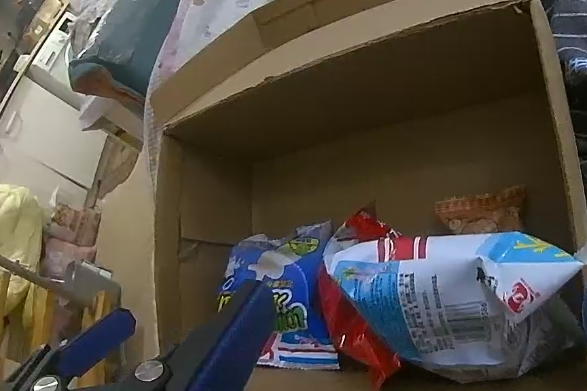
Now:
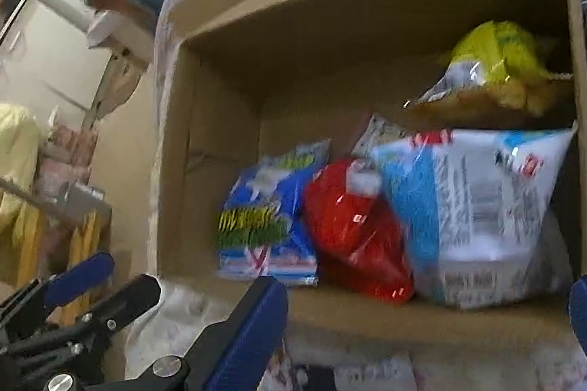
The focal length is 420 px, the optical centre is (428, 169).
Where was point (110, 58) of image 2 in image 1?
[106, 137]
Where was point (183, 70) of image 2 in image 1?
[167, 158]
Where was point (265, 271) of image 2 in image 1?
[268, 356]
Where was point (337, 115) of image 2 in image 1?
[326, 193]
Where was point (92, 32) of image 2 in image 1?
[84, 115]
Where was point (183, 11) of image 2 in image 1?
[162, 98]
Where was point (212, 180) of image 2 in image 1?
[208, 267]
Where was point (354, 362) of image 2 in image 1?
out of view
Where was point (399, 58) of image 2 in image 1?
[381, 129]
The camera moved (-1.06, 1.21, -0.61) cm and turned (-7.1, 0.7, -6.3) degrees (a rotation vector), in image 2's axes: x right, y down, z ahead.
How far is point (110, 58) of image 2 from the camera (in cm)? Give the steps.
Same point in image 1: (106, 137)
Lens distortion: too large to triangulate
Estimated depth ≈ 205.7 cm
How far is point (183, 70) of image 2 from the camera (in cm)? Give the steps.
Same point in image 1: (167, 158)
Lens distortion: too large to triangulate
Estimated depth ≈ 27.1 cm
